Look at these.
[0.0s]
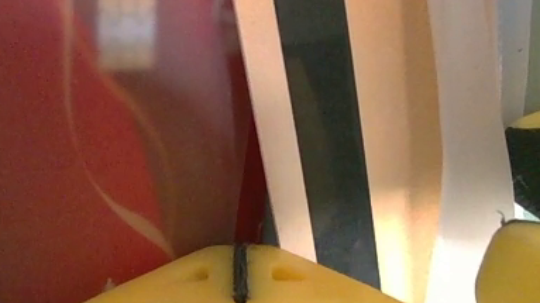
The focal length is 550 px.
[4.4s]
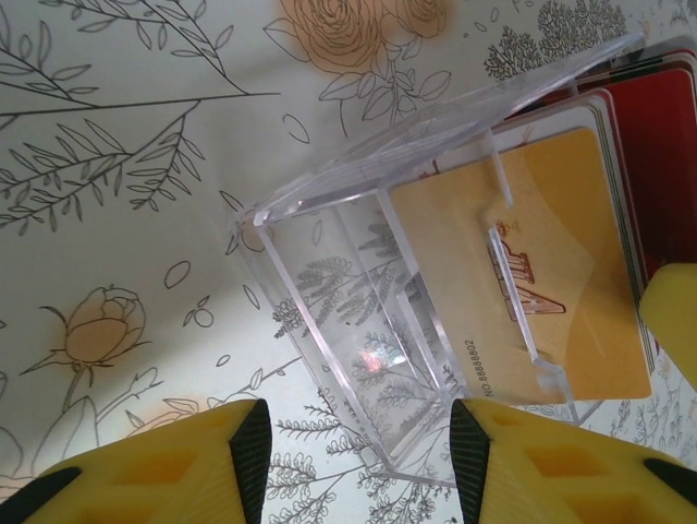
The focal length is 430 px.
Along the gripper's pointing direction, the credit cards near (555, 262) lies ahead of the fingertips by 3 cm.
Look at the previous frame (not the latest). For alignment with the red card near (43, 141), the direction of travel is left.
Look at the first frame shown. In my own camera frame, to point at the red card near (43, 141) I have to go up.
